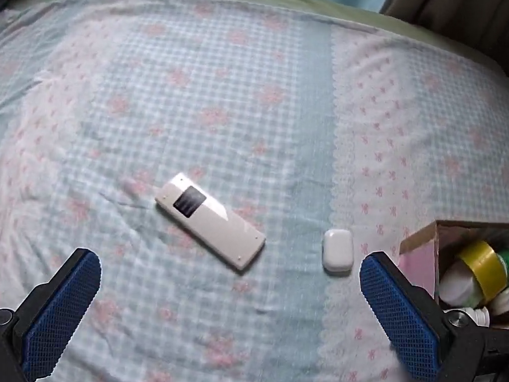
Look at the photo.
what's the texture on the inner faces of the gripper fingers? blue with fine dark ridges or dots
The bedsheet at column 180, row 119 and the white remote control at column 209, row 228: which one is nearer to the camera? the white remote control
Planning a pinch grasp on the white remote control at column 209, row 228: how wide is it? 6.0 cm
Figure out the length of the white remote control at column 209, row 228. 16.5 cm
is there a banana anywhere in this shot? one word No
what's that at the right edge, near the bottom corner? It's an open cardboard box with white containers and something yellow inside.
